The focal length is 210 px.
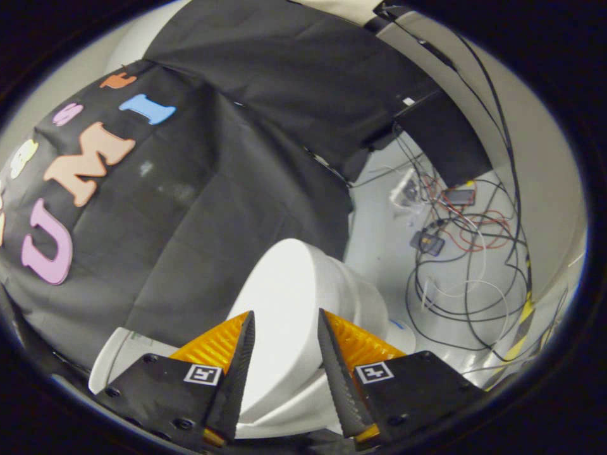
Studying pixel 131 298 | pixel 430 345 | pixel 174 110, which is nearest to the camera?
pixel 430 345

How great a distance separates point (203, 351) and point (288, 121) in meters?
1.012

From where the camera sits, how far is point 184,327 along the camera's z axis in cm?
53.7

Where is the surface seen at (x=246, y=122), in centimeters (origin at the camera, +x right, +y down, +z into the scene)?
(-24.3, -54.6, 79.3)

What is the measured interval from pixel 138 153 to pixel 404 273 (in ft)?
3.097

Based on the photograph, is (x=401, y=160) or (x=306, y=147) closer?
(x=401, y=160)

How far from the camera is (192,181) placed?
2.204 feet

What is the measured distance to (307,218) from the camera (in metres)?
0.832

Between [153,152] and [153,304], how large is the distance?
2.070 ft

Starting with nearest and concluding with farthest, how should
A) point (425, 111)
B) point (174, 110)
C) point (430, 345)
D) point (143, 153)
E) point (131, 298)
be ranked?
point (430, 345)
point (425, 111)
point (131, 298)
point (143, 153)
point (174, 110)

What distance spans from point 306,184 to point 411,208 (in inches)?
18.82

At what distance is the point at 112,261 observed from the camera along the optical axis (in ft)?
1.481

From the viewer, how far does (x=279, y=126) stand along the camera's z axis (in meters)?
0.877

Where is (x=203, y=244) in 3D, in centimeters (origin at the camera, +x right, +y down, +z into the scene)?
(-34.4, 6.4, 65.2)

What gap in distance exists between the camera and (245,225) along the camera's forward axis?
2.489 ft

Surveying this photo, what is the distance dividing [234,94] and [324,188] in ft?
2.333

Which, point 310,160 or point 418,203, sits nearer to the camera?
point 418,203

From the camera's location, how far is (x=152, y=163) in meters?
0.577

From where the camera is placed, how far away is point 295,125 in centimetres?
86.6

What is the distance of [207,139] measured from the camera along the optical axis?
735mm

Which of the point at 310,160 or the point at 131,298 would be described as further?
the point at 310,160

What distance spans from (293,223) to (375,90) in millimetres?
763

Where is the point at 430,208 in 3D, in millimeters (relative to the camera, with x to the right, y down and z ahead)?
(299, -53, 418)
